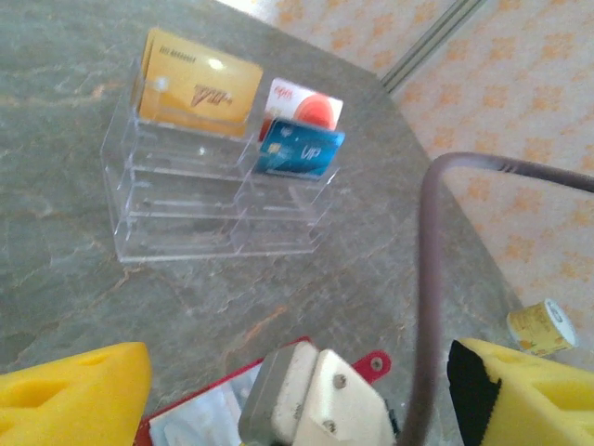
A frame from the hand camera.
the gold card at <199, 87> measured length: 8.7 centimetres
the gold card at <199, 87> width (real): 5.7 centimetres
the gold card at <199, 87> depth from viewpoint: 26.5 centimetres
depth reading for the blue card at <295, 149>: 33.1 centimetres
